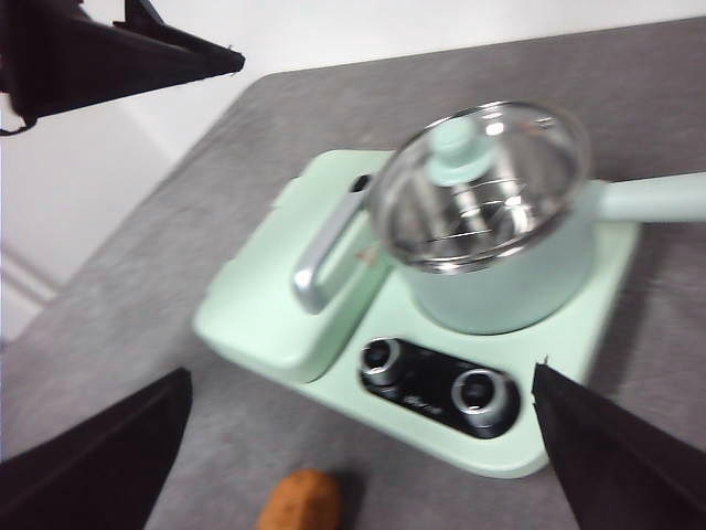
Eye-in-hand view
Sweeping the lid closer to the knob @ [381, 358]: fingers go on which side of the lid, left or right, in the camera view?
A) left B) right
B

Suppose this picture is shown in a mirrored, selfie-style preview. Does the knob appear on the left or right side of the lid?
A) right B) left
A

